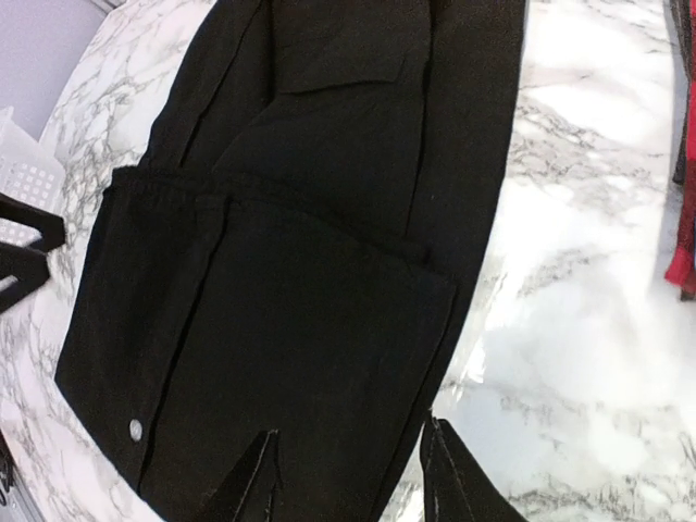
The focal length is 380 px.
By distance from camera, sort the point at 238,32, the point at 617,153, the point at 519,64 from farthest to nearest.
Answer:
the point at 238,32, the point at 519,64, the point at 617,153

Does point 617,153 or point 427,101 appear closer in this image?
point 617,153

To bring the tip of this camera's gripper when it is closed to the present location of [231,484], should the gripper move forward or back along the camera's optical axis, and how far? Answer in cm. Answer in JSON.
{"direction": "back", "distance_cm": 2.5}

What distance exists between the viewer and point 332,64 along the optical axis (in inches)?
8.02

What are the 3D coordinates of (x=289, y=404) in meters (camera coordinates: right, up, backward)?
(-0.023, -0.068, -0.166)

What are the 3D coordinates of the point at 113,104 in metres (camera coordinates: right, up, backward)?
(-0.256, 0.174, -0.348)

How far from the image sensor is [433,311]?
0.493ft

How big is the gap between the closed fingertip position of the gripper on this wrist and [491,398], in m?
0.076

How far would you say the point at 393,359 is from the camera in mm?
153

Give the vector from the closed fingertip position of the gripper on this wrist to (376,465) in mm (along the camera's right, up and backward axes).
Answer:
(15, -37, -50)

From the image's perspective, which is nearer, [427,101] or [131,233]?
[427,101]

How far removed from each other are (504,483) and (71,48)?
85.1cm

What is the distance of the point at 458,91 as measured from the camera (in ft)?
0.565

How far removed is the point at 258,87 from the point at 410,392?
206 mm

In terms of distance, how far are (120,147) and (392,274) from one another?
30.1 centimetres

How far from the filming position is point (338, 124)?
0.625ft

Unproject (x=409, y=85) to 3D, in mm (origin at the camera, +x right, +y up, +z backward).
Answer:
(37, 90, -180)

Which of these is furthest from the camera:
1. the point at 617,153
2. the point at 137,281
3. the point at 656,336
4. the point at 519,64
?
the point at 137,281

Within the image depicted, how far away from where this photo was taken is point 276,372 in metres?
0.173

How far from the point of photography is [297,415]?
163 mm

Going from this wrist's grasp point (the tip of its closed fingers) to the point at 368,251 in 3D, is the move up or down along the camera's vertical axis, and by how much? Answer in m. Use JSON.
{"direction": "up", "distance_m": 0.055}

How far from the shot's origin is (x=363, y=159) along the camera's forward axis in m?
0.181

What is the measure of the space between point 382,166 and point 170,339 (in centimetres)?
15.4

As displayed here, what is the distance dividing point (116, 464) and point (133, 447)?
33 mm

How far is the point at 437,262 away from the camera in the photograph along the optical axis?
0.517ft

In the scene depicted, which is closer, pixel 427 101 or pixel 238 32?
pixel 427 101

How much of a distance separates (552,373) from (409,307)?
6.8 cm
